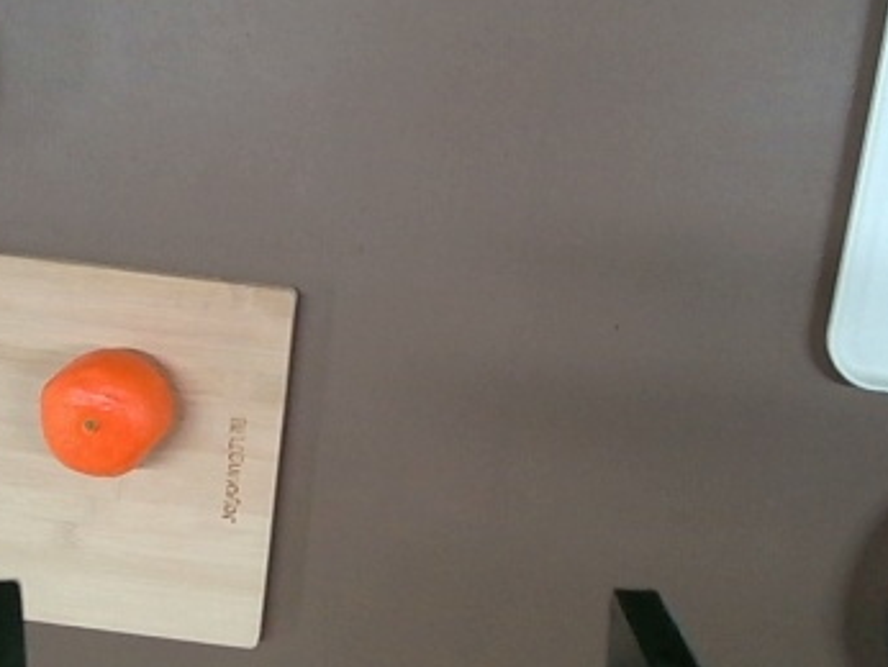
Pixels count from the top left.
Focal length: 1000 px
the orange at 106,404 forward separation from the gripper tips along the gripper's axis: 16 inches.
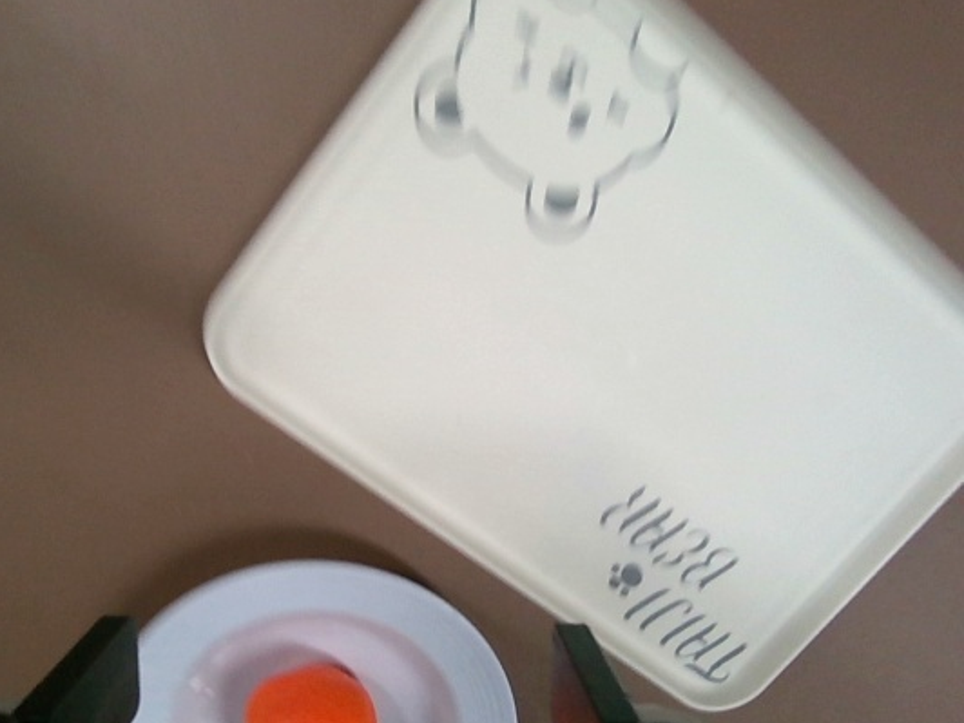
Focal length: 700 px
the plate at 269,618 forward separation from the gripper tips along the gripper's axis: 8 inches.
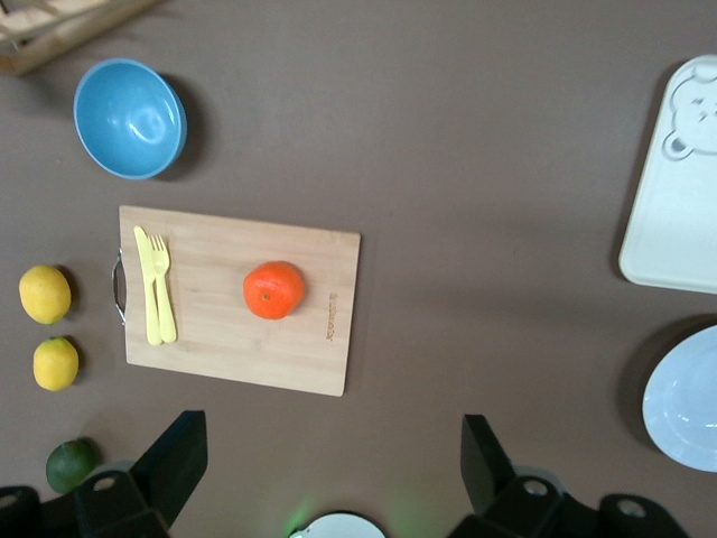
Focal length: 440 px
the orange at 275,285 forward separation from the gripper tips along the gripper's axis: 15 inches.
